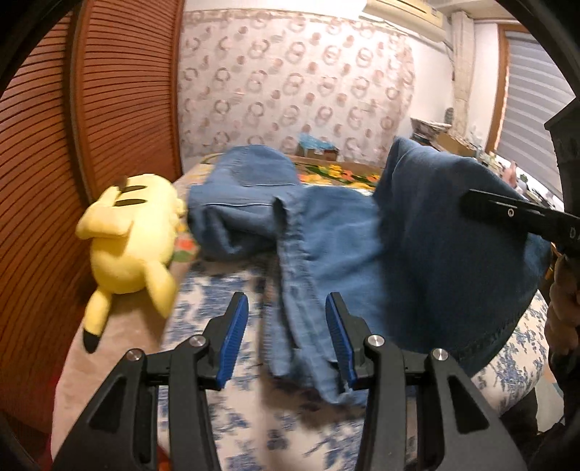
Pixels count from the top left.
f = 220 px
[request] How far does point (354, 138) sit from the yellow plush toy at pixel (134, 235) in metres?
[reply] 2.09
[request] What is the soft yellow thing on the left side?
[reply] It is a plush toy.
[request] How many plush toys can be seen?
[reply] There is one plush toy.
[request] how far away is point (214, 419) from the camera in this shot
Give it in metres.
[reply] 0.12
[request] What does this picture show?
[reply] A gripper is over a bed with a flowered sheet and blue denim clothing on it, with a yellow plush toy to the left and a patterned curtain behind.
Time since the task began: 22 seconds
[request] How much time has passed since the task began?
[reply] 22 seconds
[request] Find the depth of the yellow plush toy at pixel (134, 235). Give it in metres.
[reply] 0.39
